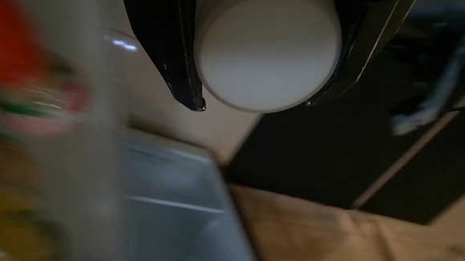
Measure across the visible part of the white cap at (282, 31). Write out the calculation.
Actual span ≈ 3.2 cm
Edges: (195, 31), (340, 31)
Apparent span = 340 - 195 = 145 px
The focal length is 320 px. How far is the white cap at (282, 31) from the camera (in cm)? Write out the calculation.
Depth = focal length * actual span / apparent span = 320 * 3.2 / 145 = 7.1 cm
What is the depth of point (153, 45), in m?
0.075
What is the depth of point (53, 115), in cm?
16.9
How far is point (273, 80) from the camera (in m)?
0.079
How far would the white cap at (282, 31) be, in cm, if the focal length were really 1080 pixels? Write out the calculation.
Depth = focal length * actual span / apparent span = 1080 * 3.2 / 145 = 23.8 cm
